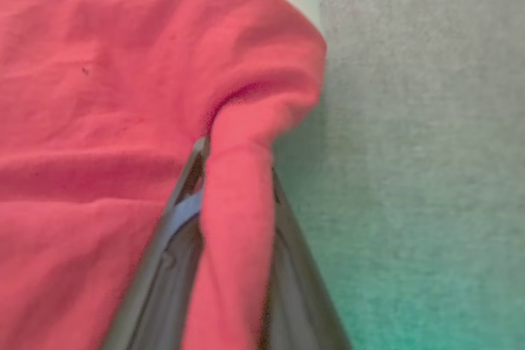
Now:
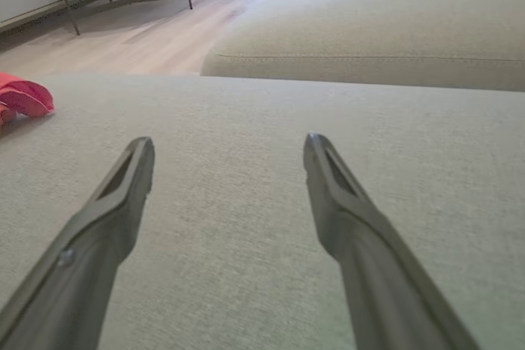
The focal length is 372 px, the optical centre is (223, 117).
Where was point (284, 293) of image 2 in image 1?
hidden
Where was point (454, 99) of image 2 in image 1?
out of view
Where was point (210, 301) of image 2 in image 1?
out of view
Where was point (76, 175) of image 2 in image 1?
out of view
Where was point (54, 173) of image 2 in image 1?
out of view
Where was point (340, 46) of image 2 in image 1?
out of view
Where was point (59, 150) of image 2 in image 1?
out of view
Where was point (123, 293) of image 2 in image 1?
out of view
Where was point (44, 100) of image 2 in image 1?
out of view
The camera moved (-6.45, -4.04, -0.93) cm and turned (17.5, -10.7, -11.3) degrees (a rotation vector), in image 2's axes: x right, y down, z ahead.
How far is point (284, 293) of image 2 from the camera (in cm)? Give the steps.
Match in image 1: hidden, so can't triangulate
Depth ≈ 16.3 cm
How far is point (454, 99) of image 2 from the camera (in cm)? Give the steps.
Match in image 1: out of view, so can't triangulate
Depth ≈ 29.1 cm
